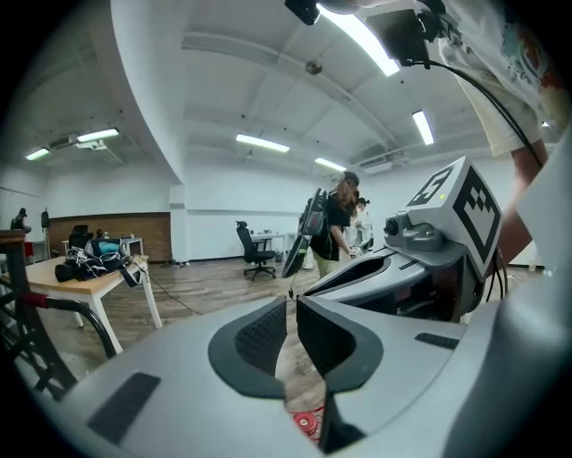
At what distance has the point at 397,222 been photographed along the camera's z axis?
0.426ft

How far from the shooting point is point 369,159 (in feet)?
11.645

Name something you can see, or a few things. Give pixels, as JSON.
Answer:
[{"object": "red cap", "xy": [308, 422]}]

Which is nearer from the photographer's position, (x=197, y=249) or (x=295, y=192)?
(x=197, y=249)

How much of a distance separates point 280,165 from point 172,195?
3.493m

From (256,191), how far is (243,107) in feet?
7.879

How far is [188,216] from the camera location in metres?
3.270

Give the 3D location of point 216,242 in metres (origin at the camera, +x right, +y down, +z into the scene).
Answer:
(-2.173, 0.436, 3.696)

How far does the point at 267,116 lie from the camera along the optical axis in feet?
8.474

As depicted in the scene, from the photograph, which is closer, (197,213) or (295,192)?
(197,213)

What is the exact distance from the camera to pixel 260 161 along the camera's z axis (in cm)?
417.5

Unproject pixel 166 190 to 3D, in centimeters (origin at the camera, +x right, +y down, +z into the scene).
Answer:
(-341.3, -105.1, 289.8)

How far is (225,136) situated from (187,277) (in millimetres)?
3512

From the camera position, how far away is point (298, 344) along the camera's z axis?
3.109 feet

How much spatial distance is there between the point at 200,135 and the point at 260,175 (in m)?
2.123

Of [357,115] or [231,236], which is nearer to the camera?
[357,115]

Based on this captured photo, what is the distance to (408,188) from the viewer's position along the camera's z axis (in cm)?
334.7

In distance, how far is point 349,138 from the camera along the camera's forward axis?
10.756ft
